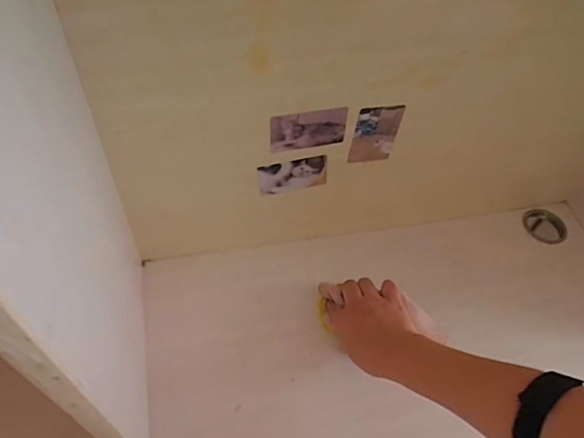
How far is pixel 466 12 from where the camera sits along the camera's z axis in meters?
0.438

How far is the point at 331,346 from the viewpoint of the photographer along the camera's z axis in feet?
1.932

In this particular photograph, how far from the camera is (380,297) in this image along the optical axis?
560 millimetres

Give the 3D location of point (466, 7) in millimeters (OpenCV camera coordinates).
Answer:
(160, -194, 434)

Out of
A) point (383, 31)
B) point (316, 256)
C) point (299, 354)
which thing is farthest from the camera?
point (316, 256)

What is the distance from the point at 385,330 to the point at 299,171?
209mm

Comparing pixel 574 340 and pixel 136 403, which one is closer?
pixel 136 403

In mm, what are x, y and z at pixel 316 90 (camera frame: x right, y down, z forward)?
(25, -131, 481)

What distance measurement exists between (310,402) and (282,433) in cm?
4.7

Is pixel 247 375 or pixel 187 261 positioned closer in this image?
pixel 247 375

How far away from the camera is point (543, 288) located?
67.5 centimetres

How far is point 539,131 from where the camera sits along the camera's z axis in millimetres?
665

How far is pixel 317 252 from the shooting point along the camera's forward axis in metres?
0.659

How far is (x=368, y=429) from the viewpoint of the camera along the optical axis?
1.771ft

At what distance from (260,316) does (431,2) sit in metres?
0.410

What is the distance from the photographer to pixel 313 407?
0.550 meters

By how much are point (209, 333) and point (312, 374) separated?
13.9 cm

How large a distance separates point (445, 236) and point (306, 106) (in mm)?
338

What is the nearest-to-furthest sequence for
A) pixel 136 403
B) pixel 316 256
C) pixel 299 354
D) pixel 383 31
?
pixel 383 31 → pixel 136 403 → pixel 299 354 → pixel 316 256

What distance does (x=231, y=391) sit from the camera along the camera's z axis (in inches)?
21.92

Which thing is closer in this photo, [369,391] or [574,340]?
[369,391]

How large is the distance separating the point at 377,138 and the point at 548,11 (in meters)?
0.207

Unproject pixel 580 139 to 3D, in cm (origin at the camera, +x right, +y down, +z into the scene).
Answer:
(41.2, -11.3, 67.6)
